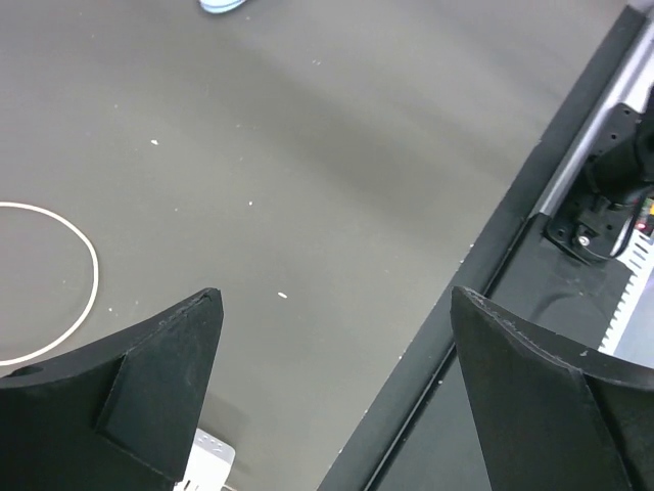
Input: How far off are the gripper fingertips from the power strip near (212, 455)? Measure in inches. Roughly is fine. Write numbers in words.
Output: Eight inches.
